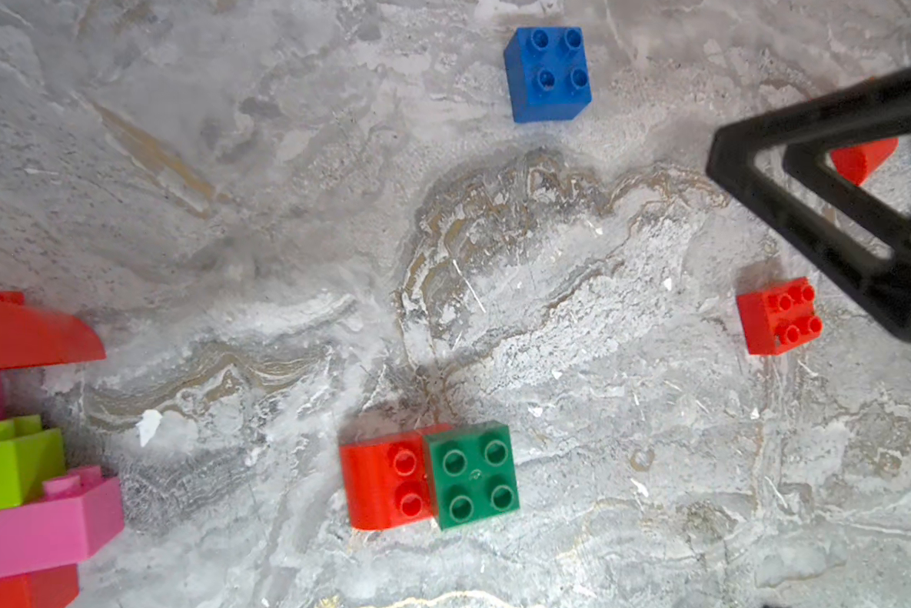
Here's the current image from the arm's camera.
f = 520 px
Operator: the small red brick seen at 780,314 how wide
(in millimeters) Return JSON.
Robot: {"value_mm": 38}
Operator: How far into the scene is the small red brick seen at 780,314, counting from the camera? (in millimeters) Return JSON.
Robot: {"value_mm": 267}
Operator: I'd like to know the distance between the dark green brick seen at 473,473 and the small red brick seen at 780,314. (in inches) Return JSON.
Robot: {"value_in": 7.1}
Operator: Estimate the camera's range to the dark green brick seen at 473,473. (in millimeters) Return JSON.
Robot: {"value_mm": 196}
